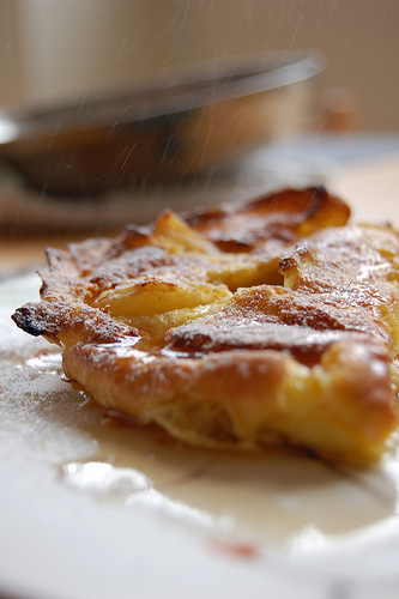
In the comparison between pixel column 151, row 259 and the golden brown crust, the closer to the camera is the golden brown crust.
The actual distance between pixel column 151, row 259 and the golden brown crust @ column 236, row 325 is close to 8.1 cm.
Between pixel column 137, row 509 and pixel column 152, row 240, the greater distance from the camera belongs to pixel column 152, row 240.
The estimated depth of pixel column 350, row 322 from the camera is 30.6 cm.
